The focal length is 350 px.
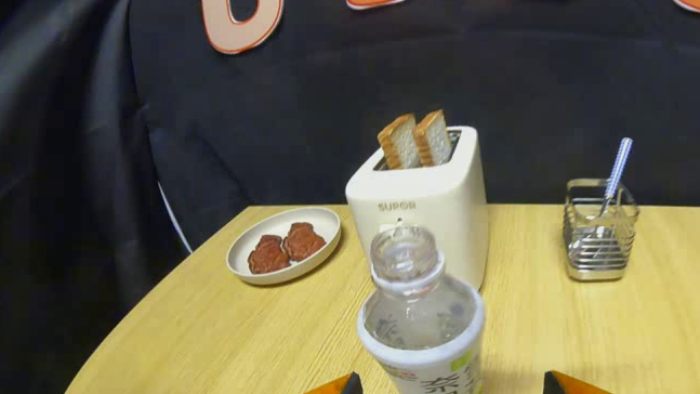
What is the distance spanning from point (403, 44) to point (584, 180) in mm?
354

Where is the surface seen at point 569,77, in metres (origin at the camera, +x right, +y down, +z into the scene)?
(0.286, -0.204, 0.399)

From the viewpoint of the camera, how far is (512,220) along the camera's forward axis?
481mm

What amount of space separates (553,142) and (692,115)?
230mm

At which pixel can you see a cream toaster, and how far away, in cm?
(417, 211), 31.0 cm

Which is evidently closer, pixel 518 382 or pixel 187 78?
pixel 518 382

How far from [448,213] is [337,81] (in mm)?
401

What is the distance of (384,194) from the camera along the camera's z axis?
318 mm

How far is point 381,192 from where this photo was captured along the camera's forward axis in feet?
1.05

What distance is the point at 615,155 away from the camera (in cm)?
41.1

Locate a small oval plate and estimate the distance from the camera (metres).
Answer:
[285,244], 0.567 metres

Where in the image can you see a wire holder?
[599,234]

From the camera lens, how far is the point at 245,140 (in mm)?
791

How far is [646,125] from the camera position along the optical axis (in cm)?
36.4

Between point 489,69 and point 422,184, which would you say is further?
point 489,69

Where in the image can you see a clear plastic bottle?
(430, 341)

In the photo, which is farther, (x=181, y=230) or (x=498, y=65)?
(x=181, y=230)

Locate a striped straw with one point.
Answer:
(619, 170)

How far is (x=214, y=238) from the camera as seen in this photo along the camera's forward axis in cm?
76.2

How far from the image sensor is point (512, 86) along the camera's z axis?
1.477 ft

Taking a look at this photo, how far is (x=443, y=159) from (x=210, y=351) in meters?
0.39

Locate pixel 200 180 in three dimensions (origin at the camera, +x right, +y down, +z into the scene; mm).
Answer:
(-437, -65, 964)
